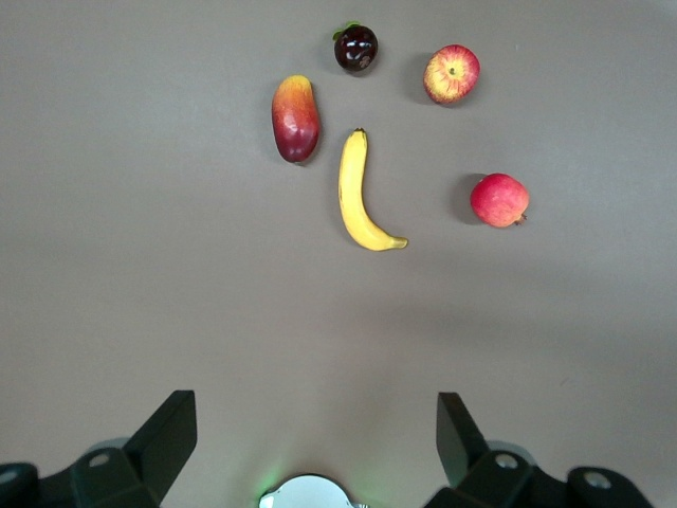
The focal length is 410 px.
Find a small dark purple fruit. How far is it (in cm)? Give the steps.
Position in the image: (358, 48)
Opposite edges: (334, 48), (377, 48)
Span in pixels = 377 - 334 = 43 px
Actual span ≈ 5.9 cm
Distance from the camera = focal length * actual span / span in pixels = 410 * 5.9 / 43 = 56.3 cm
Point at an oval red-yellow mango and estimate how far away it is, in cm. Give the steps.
Position in the image: (295, 116)
Opposite edges: (289, 77), (303, 162)
Span in pixels = sqrt((303 - 289)^2 + (162 - 77)^2) = 86 px
Actual span ≈ 12.1 cm
Distance from the camera = focal length * actual span / span in pixels = 410 * 12.1 / 86 = 57.7 cm
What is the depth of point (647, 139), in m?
0.61
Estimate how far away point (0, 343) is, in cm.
71.9
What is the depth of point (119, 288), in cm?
69.3
